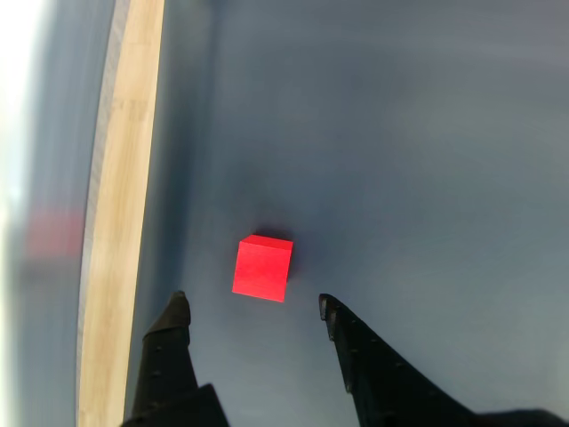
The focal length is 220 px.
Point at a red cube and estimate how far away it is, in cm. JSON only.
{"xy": [262, 268], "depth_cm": 14.5}
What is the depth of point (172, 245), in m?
0.188
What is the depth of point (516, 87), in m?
0.157
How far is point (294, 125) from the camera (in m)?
0.174
